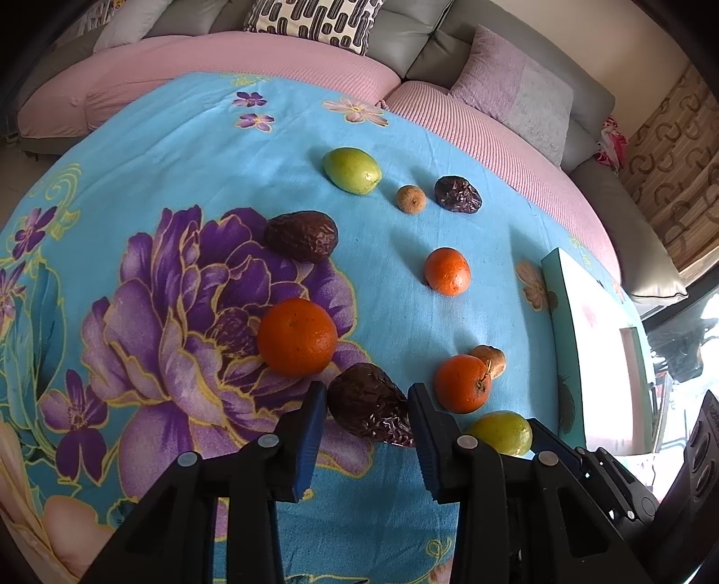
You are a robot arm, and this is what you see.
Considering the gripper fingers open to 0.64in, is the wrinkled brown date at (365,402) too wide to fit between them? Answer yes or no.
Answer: yes
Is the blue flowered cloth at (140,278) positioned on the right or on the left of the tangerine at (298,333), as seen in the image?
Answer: left
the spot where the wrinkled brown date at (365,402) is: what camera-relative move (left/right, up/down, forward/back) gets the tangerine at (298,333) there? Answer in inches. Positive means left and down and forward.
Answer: -1.2, +1.1, -0.2
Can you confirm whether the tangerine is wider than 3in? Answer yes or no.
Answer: no
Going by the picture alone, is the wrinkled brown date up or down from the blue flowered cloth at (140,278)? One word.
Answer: down
